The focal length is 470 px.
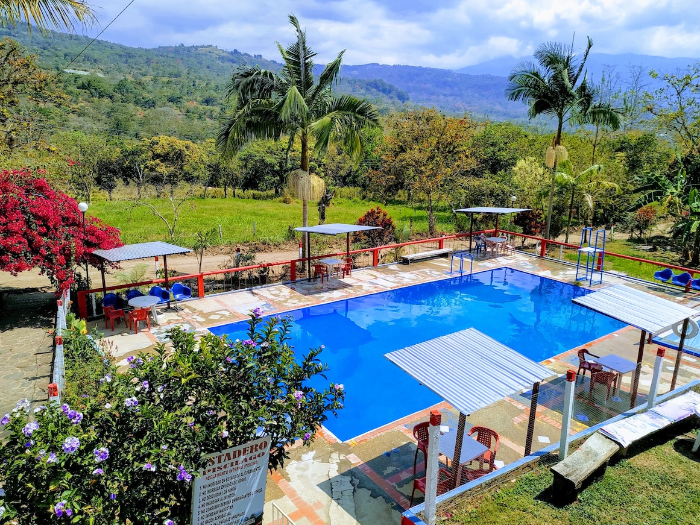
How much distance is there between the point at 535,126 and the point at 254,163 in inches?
1966

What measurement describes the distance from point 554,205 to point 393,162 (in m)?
8.64

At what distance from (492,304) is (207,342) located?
12861mm

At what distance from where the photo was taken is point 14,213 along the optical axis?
1078 centimetres

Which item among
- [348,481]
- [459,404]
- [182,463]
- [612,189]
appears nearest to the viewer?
[182,463]

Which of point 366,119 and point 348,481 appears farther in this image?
point 366,119

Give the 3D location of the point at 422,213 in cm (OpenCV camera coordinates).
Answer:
(521, -349, 3337)

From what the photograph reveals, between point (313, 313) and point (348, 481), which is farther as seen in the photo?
point (313, 313)

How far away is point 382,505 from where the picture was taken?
21.1ft

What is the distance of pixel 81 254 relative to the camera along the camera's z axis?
39.2ft

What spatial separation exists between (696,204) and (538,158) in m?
12.3

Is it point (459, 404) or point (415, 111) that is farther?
point (415, 111)

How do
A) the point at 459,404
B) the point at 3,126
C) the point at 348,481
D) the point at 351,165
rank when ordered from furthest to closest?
the point at 351,165 > the point at 3,126 > the point at 348,481 > the point at 459,404

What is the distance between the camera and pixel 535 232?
23908 mm

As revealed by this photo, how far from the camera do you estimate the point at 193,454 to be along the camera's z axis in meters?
4.14

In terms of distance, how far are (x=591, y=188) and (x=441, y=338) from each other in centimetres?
1924

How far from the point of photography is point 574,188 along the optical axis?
21.3 m

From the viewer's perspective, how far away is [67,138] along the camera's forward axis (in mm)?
35313

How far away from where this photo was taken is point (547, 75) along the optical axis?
773 inches

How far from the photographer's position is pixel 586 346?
478 inches

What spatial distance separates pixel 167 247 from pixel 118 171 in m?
30.2

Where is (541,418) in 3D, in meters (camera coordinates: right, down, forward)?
(3.33, 2.72, 8.16)

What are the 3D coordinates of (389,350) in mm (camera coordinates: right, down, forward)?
(1045, 2349, 12485)
